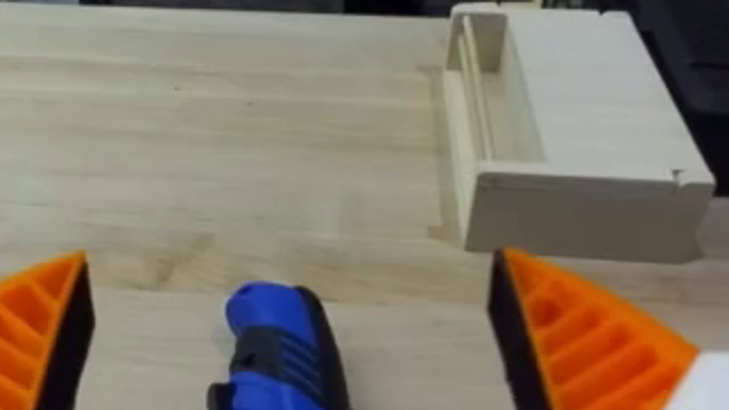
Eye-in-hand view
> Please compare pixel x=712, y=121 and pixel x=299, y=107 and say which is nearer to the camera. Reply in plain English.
pixel x=712, y=121
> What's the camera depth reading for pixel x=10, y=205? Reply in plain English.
Pixel x=10, y=205 sits about 442mm away.
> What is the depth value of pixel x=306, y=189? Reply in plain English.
470mm or so.
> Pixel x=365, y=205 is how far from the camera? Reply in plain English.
Approximately 463mm.
